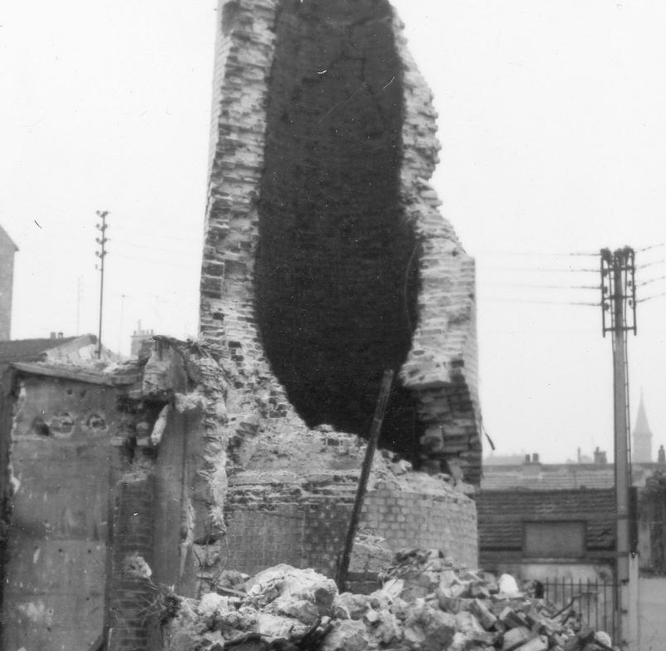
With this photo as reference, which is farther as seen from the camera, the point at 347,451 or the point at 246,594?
the point at 347,451

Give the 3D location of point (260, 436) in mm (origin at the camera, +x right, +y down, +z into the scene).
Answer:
(-606, 924, 10934)

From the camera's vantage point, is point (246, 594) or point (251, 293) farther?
point (251, 293)

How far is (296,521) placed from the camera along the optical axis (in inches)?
412

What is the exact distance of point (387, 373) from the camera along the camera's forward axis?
31.1ft

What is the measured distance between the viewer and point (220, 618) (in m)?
7.07

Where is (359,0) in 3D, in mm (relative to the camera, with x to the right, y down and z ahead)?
(254, -3128, 12604)

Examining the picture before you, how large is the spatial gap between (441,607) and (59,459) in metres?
5.39

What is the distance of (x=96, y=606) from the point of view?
12.1 meters

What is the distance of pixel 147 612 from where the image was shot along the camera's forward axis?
1059 centimetres

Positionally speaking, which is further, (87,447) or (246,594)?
(87,447)

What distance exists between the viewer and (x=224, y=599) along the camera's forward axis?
24.0 ft

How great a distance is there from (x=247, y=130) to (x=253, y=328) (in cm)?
180

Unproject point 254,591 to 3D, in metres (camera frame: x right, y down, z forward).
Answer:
(-0.45, 1.51, 7.44)

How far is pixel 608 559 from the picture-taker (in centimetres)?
2687

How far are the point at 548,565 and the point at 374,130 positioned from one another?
16917 mm

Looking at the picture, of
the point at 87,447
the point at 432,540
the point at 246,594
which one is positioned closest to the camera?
the point at 246,594

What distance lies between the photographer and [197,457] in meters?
10.9

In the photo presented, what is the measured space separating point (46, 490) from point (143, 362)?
6.55ft

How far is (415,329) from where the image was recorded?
37.7 feet

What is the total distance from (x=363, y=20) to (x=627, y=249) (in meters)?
10.7

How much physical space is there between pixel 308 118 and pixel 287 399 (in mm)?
2764

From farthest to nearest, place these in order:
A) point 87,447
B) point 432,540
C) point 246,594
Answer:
1. point 87,447
2. point 432,540
3. point 246,594
